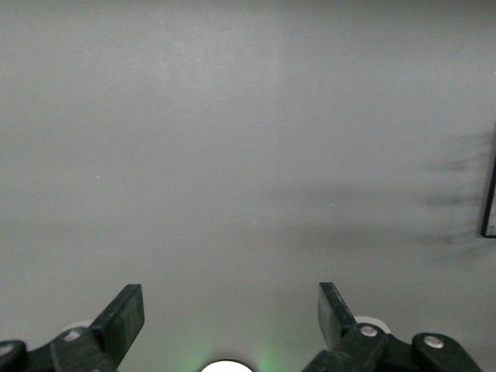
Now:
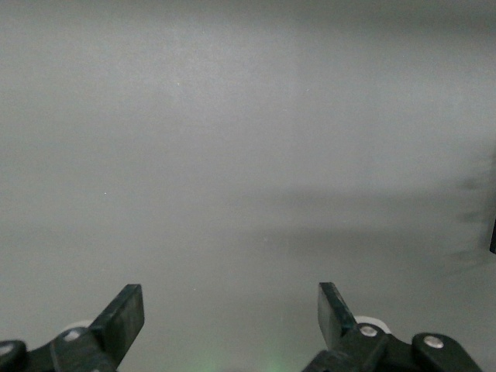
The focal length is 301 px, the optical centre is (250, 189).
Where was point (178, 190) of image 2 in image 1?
[167, 173]
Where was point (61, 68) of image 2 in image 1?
[51, 55]
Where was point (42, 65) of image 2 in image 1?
[33, 52]
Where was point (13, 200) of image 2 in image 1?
[11, 184]
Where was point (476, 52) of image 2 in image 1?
[466, 29]
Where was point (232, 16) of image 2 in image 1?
out of view
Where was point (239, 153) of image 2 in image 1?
[225, 137]
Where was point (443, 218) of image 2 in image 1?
[432, 202]
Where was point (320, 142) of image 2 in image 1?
[306, 125]
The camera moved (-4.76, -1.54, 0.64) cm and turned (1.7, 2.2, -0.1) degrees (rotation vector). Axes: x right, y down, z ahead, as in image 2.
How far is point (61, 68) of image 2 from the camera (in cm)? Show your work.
In image 1: (51, 55)
Lens distortion: small
With the camera's turn undone = (51, 55) rotated by (-1.7, -2.2, 0.1) degrees = (37, 62)
Shift in x = 37 - 61 = -24 px
Pixels from centre = 37 - 250 = -213 px
Depth = (focal length × move right - pixels from centre × move ahead) / shift = (301 × (-4.76) - (-213) × 0.64) / (-24) = (-1432.76 - (-136.32)) / (-24) = -1296.44 / (-24) = 54.0 cm
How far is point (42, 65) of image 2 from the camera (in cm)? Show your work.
In image 1: (33, 52)
Lens distortion: small
With the camera's turn undone = (33, 52) rotated by (-1.7, -2.2, 0.1) degrees = (18, 58)
Shift in x = 18 - 42 = -24 px
Pixels from centre = 18 - 250 = -232 px
Depth = (focal length × move right - pixels from centre × move ahead) / shift = (301 × (-4.76) - (-232) × 0.64) / (-24) = (-1432.76 - (-148.48)) / (-24) = -1284.28 / (-24) = 53.5 cm
